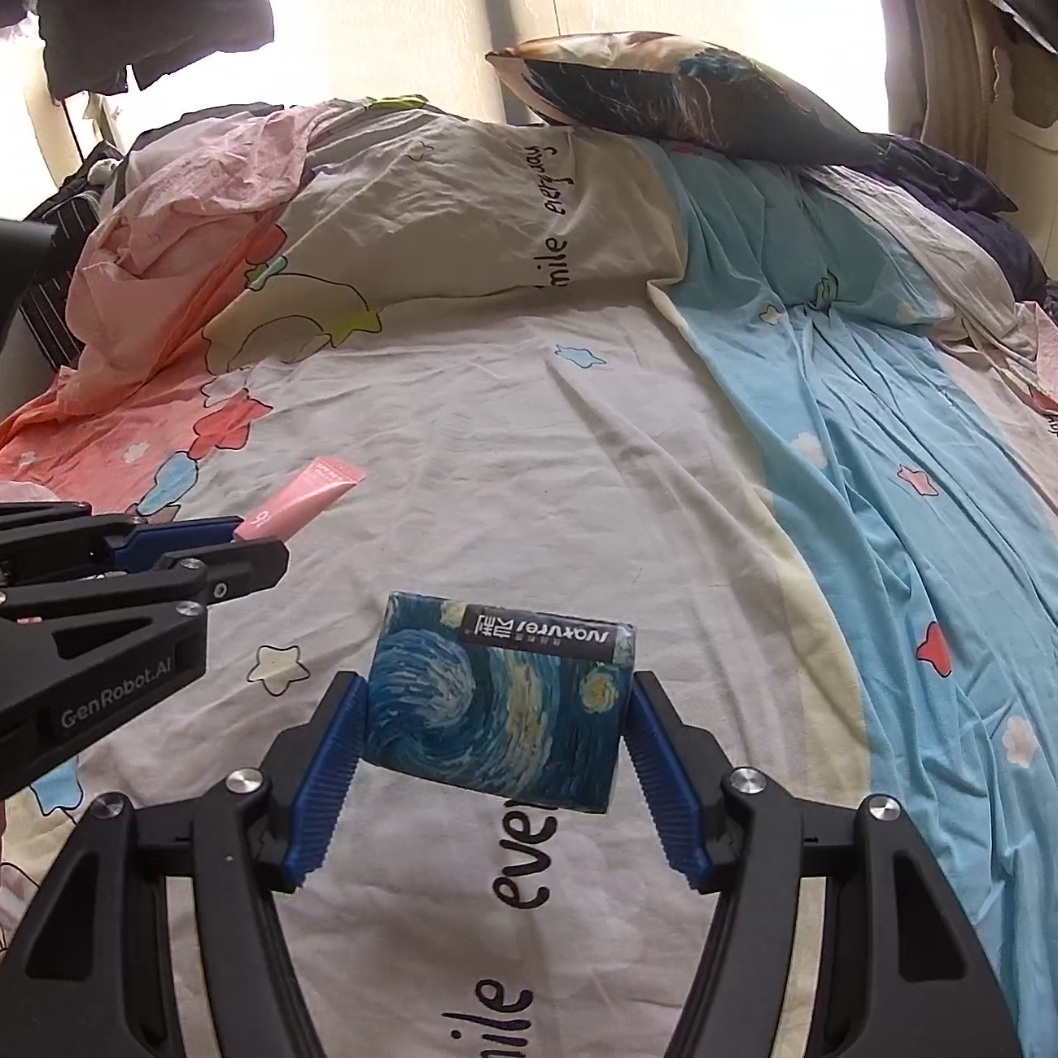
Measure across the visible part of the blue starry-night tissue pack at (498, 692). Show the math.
True size ≈ 4.4 cm
Edge pixels: (484, 791), (510, 609)
Apparent size = √((510 − 484)² + (791 − 609)²) = 184 px
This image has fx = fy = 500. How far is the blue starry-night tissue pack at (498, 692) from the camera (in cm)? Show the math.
Depth = focal length × true size / apparent size = 500 × 4.4 / 184 = 12.0 cm
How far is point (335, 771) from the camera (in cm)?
9.1
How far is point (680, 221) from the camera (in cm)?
34.1
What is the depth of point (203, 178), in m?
0.33
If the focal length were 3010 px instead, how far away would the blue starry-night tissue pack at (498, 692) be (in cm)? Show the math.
Depth = focal length × true size / apparent size = 3010 × 4.4 / 184 = 72.0 cm
